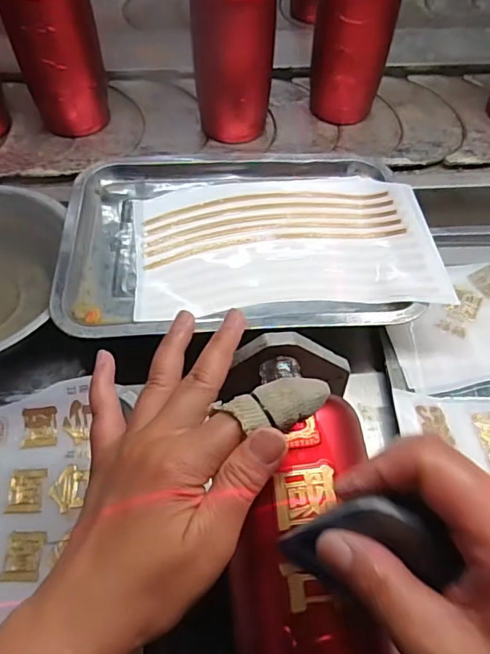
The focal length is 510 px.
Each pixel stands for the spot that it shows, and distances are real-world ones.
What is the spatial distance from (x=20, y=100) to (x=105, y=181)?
22.4 centimetres

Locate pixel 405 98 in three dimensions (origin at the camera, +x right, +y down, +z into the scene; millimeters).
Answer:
(205, -292, 632)

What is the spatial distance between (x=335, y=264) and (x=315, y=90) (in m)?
0.266

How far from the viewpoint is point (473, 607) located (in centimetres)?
18.5

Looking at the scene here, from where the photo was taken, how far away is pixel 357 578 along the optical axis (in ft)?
0.666

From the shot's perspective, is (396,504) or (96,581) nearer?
(396,504)

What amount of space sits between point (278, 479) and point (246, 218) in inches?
11.32

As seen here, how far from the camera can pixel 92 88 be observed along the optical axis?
559mm

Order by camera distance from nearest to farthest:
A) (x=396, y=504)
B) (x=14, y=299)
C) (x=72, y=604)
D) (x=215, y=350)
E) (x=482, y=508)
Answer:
(x=482, y=508) → (x=396, y=504) → (x=72, y=604) → (x=215, y=350) → (x=14, y=299)

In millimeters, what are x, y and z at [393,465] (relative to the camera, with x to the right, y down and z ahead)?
(58, 54, 200)

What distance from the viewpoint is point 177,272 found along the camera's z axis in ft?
1.457

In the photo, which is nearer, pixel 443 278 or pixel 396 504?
pixel 396 504

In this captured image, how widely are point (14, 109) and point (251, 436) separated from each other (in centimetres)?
55.8

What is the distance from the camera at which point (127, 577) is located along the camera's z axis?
224mm

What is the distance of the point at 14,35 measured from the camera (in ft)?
1.639

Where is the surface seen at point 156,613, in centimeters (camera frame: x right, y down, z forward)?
(-3.7, 12.1, 22.4)

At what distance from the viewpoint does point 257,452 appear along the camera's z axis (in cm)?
24.3

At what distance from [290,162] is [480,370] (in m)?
0.270

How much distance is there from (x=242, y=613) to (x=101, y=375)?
0.489 ft

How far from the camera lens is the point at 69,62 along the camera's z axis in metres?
0.516

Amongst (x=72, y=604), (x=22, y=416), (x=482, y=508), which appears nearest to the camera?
(x=482, y=508)

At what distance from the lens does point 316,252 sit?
44.9 cm
